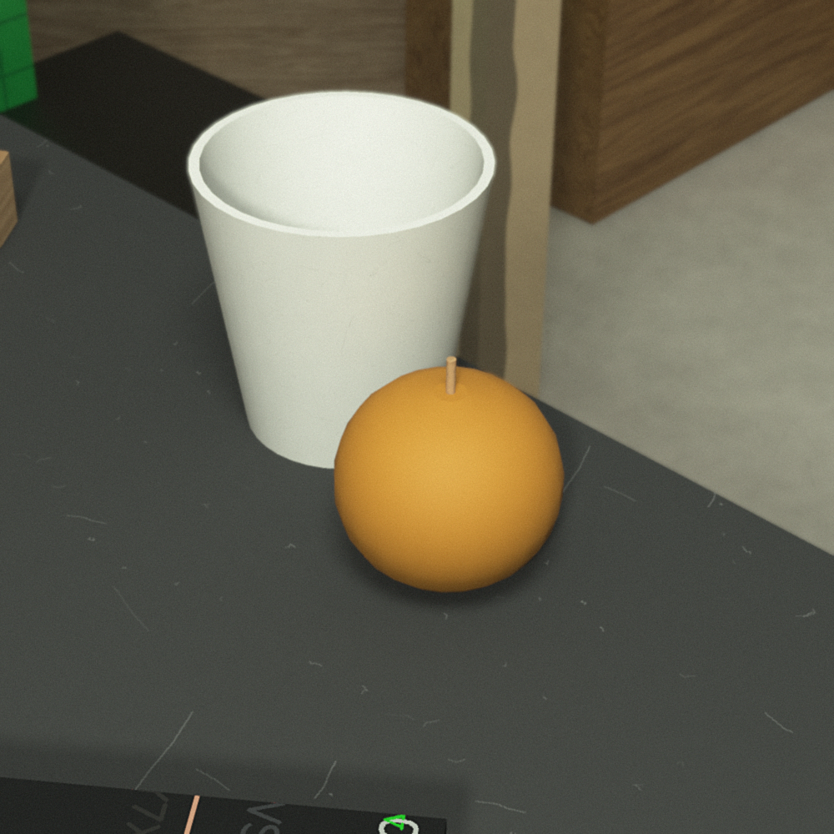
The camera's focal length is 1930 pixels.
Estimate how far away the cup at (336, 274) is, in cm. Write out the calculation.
Physical span ~ 7.5 cm
Edges: (220, 303), (478, 241)
Span in the image = sqrt((478 - 220)**2 + (303 - 241)**2) = 265 px
Depth = focal length * physical span / span in the image = 1930 * 7.5 / 265 = 54.6 cm
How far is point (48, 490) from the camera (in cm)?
55.3
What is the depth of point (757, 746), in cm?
47.3
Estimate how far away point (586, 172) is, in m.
2.42
